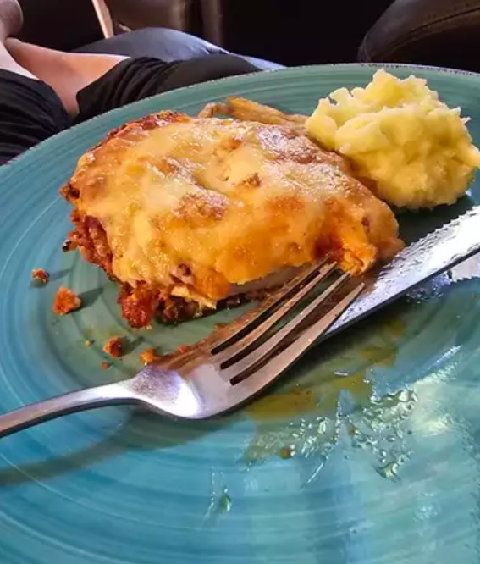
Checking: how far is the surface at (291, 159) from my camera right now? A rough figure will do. 43 centimeters.
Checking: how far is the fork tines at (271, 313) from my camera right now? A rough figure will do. 41 centimeters.
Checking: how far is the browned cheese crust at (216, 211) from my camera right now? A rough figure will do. 41 centimeters.
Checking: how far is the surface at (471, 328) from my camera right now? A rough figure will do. 40 centimeters.
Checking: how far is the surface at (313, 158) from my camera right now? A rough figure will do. 43 centimeters.
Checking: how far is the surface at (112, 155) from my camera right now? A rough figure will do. 44 centimeters.
